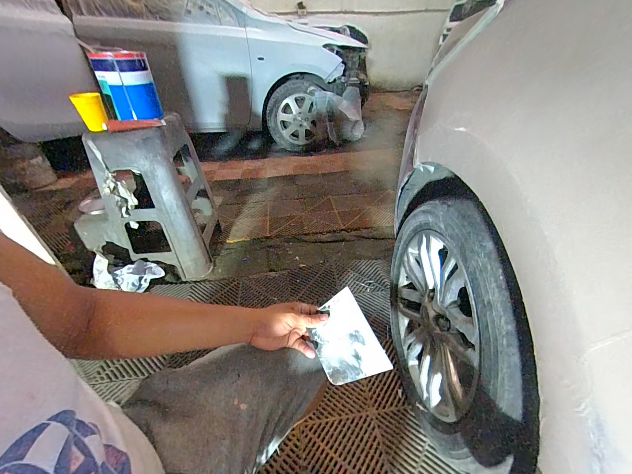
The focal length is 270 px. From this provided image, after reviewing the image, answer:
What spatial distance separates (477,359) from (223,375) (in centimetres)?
41.2

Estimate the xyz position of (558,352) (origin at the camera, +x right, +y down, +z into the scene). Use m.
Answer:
(0.244, 0.117, 0.275)

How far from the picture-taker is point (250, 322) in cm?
44.1

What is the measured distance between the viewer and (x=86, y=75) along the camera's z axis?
69.84 inches

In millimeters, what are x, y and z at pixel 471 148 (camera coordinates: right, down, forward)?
(241, -137, 423)

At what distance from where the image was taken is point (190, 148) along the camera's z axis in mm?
1204

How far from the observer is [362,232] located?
1406 mm

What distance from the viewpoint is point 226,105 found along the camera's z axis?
7.147 ft

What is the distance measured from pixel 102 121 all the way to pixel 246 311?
825mm

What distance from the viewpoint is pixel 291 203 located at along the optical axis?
1.660 metres

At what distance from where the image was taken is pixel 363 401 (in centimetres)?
74.6

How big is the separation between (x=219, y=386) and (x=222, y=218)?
1.183m

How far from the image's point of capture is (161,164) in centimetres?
92.0

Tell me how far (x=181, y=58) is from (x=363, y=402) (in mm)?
2389

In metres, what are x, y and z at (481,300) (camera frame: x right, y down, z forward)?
(0.253, 0.097, 0.416)

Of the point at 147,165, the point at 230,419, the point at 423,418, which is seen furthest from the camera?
the point at 147,165

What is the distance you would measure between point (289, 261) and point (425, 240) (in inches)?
28.49

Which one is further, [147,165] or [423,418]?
[147,165]

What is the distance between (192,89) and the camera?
209.5 cm

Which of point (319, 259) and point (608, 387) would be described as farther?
point (319, 259)

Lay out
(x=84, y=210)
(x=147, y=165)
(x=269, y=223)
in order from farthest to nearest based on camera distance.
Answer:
1. (x=269, y=223)
2. (x=84, y=210)
3. (x=147, y=165)

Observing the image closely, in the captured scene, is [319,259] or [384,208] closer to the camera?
[319,259]

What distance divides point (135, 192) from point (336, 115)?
5.736 feet
